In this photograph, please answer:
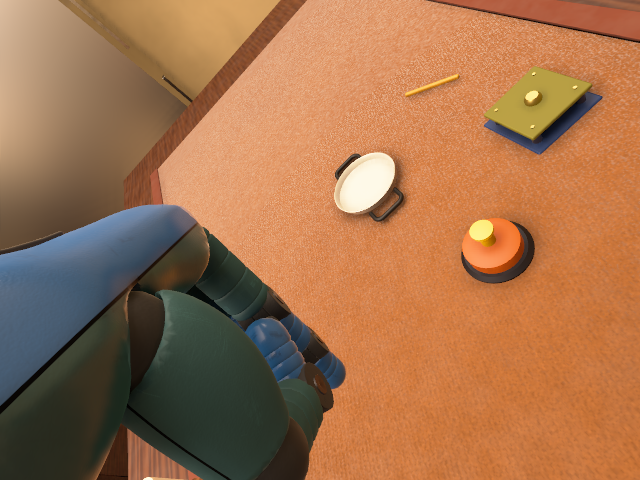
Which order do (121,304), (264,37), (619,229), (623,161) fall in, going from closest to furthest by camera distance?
(121,304) → (619,229) → (623,161) → (264,37)

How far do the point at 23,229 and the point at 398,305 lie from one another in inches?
121.42

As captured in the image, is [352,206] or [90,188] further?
[90,188]

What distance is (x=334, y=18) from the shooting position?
140.1cm

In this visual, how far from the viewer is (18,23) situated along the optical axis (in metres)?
2.180

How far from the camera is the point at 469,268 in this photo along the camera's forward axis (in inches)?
24.88

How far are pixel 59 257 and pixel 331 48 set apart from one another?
4.563ft

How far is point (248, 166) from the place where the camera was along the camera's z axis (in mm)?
1279

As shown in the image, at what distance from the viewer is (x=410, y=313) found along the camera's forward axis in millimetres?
670

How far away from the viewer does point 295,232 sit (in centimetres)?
96.7

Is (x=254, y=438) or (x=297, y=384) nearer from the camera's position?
(x=254, y=438)

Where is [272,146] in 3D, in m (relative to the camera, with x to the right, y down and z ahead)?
(-0.149, -0.293, 1.242)

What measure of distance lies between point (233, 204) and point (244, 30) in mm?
2513

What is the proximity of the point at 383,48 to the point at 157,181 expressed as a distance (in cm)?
110.8

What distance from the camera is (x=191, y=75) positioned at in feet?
10.505

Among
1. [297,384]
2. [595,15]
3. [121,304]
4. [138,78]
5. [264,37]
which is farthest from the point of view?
[138,78]

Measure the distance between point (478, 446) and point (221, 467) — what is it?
0.537 metres

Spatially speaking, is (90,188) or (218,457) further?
(90,188)

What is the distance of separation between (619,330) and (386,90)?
0.746 meters

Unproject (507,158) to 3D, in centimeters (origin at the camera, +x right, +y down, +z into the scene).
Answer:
(32.9, -14.3, 69.5)

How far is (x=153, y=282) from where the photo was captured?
0.091 m

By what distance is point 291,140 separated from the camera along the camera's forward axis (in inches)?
46.73

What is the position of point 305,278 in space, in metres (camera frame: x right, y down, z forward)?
(-0.032, 0.084, 0.869)
